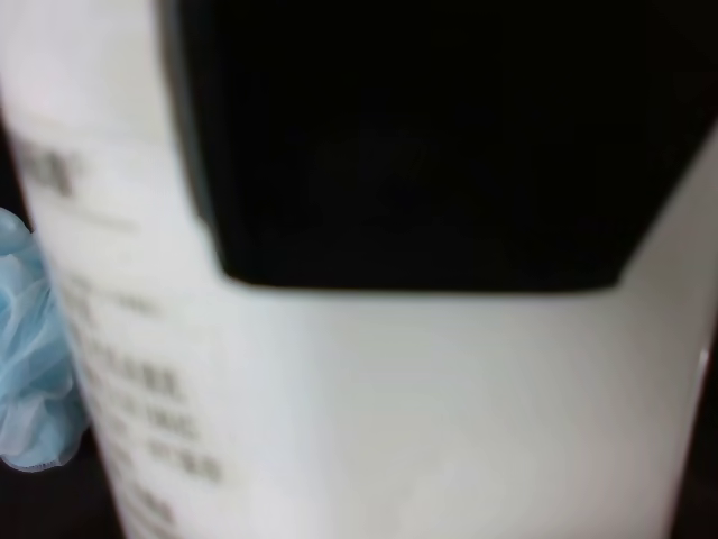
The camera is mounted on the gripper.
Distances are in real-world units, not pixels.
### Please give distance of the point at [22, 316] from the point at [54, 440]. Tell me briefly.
Approximately 6.7 cm.

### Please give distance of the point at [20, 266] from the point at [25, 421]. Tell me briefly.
Approximately 7.5 cm.

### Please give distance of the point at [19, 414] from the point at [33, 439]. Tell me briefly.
Approximately 1.6 cm.

